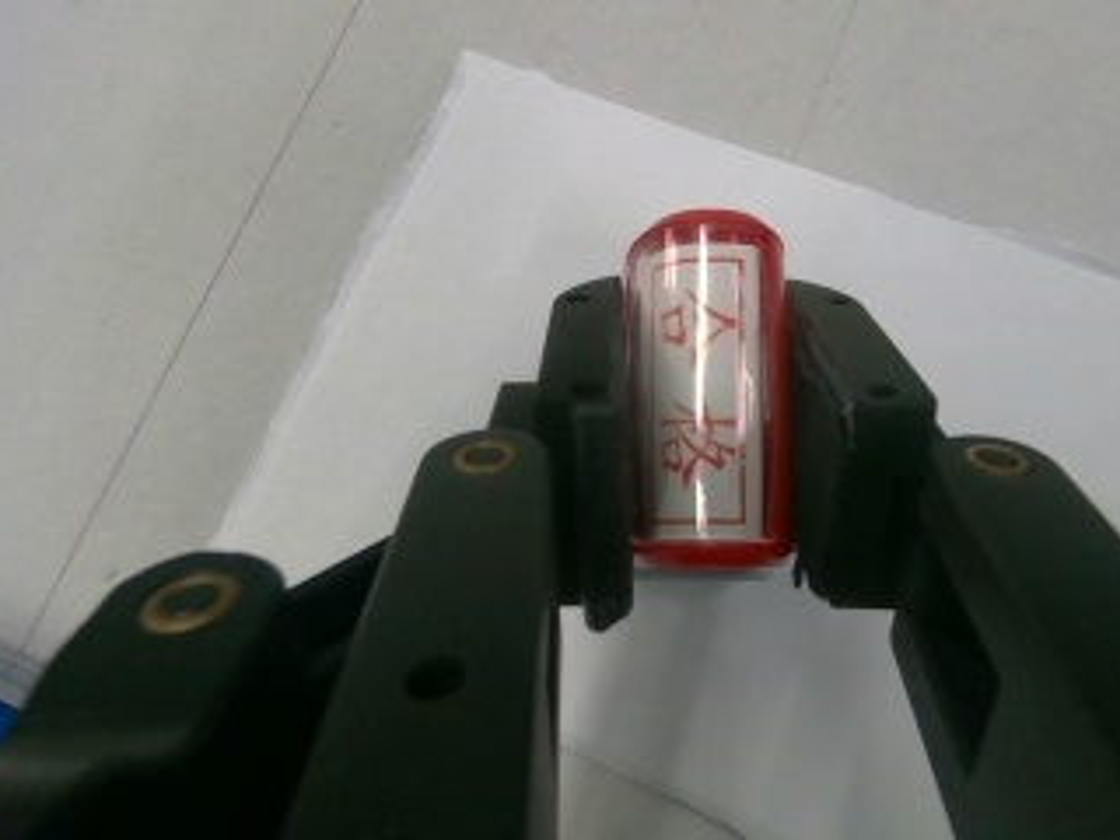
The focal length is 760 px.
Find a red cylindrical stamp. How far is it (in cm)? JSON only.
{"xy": [705, 313], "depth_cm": 10.1}
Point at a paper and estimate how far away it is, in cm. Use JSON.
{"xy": [736, 705], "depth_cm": 12.2}
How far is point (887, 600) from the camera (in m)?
0.091
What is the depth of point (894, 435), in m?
0.082
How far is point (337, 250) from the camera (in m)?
0.140
